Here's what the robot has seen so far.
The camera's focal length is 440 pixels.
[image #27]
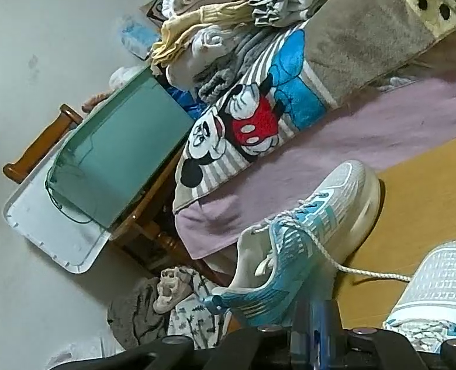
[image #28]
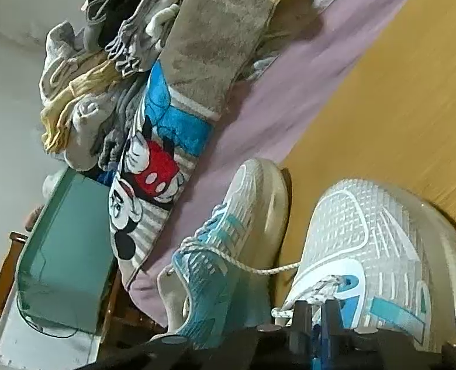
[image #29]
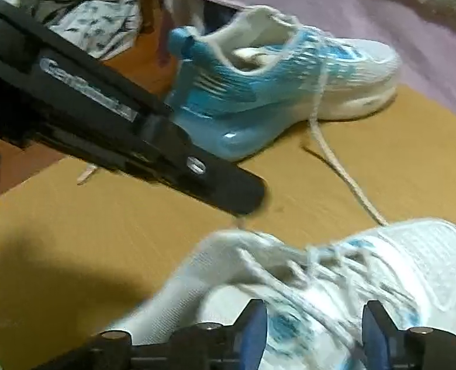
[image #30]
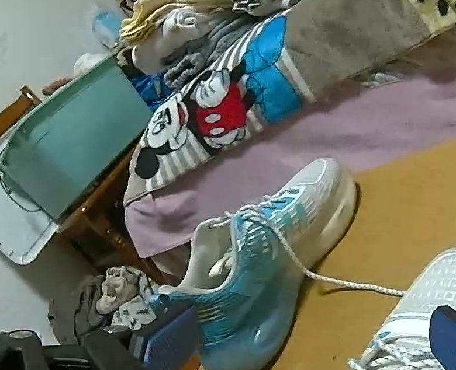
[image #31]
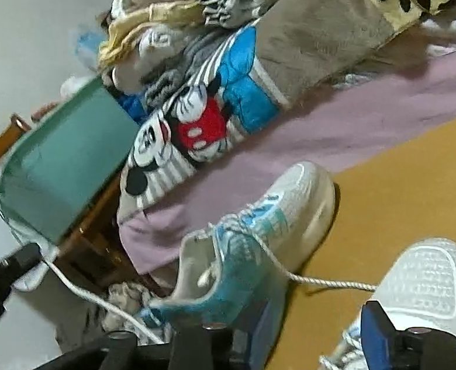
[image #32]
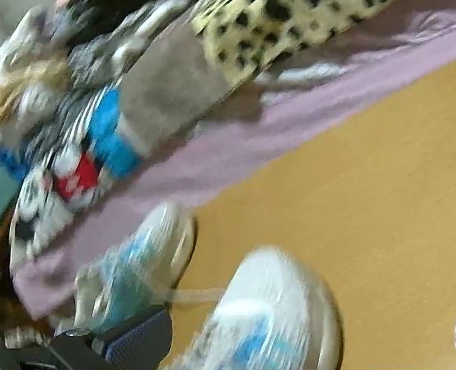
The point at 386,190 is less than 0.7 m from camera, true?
Yes
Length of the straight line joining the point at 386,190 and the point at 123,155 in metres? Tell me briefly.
roughly 0.45 m
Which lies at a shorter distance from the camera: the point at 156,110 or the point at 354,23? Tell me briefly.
The point at 354,23, it seems.
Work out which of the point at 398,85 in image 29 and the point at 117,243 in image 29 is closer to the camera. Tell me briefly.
Closer: the point at 117,243 in image 29
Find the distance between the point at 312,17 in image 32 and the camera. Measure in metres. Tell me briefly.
The point at 312,17 in image 32 sits about 0.57 m away.
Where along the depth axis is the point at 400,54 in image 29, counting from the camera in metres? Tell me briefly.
Around 0.53 m.
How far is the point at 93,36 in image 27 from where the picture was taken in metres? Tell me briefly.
The camera is 2.08 m from the point at 93,36 in image 27.
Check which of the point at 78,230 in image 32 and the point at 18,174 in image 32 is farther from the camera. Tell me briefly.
The point at 18,174 in image 32, by depth.
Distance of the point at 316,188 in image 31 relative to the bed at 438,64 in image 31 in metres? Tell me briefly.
Around 0.21 m.
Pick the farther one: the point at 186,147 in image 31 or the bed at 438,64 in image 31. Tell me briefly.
Probably the point at 186,147 in image 31.
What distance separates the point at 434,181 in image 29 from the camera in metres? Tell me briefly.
0.37 m.
